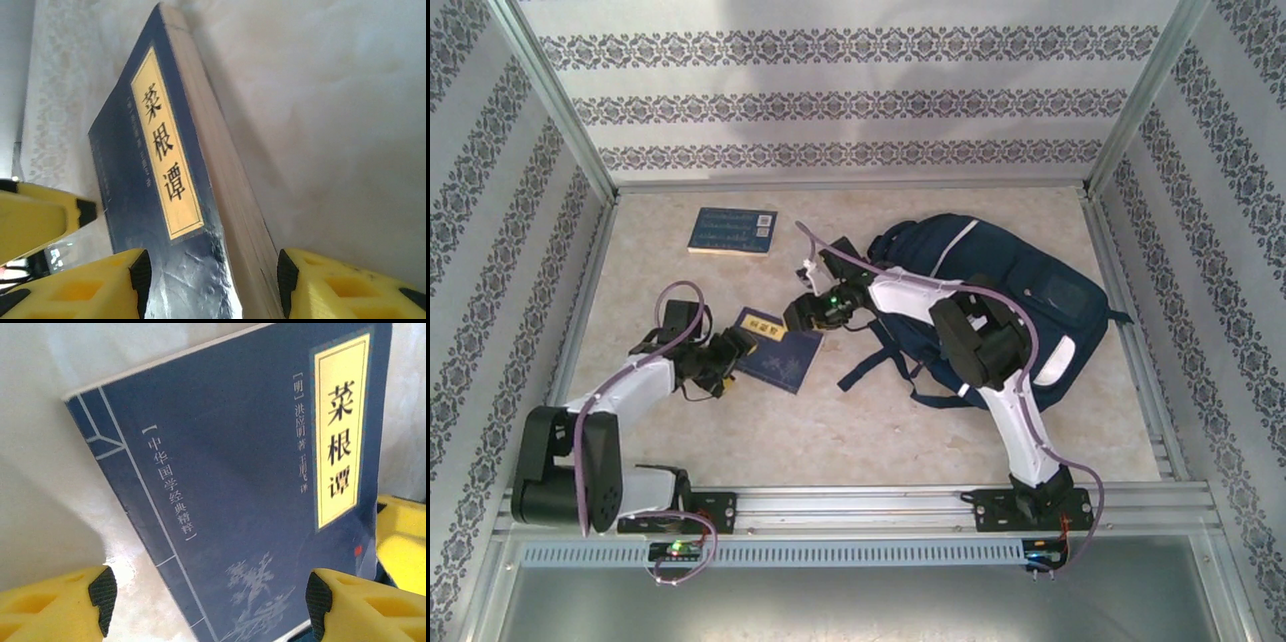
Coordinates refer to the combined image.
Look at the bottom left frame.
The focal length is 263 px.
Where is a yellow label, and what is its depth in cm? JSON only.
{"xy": [343, 429], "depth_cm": 12.6}
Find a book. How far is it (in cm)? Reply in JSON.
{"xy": [253, 502], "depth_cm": 11.4}
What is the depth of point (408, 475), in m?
0.23
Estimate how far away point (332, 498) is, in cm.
14.4
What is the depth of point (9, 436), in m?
0.07
